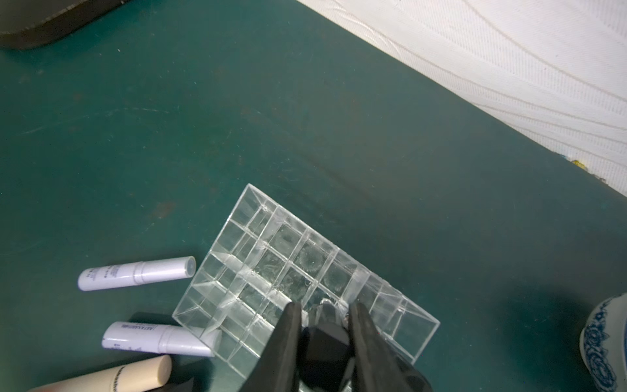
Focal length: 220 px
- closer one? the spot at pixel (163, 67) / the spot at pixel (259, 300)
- The spot at pixel (259, 300) is closer.
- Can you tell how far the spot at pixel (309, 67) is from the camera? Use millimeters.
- 275 millimetres or so.
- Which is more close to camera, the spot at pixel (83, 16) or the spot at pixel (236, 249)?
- It looks like the spot at pixel (236, 249) is nearer.
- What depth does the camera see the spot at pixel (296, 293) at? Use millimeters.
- Estimated at 197 millimetres.
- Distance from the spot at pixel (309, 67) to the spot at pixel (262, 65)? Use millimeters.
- Around 58 millimetres, point to point.
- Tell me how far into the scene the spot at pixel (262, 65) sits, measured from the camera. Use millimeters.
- The camera is 270 millimetres from the spot at pixel (262, 65).
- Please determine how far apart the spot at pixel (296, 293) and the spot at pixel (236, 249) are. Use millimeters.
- approx 67 millimetres
